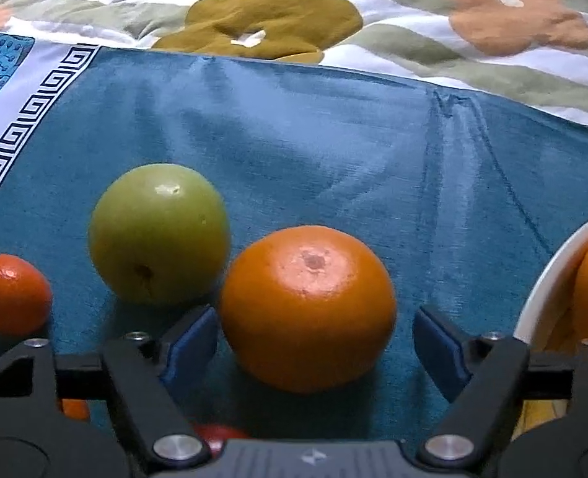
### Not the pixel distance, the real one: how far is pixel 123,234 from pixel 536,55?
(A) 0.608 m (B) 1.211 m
(A)

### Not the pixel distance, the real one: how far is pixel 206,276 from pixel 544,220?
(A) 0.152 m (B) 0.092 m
(A)

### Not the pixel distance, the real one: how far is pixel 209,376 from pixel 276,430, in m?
0.033 m.

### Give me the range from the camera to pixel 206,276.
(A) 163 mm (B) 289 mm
(A)

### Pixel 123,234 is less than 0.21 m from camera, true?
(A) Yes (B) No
(A)

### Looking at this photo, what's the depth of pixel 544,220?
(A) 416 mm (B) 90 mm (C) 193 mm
(C)

